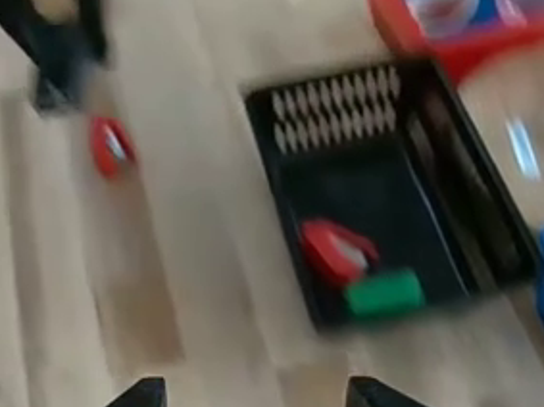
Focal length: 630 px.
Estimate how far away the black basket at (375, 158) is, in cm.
35.8
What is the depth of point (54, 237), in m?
0.383
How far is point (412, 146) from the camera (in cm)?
37.7
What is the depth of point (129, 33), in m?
0.457
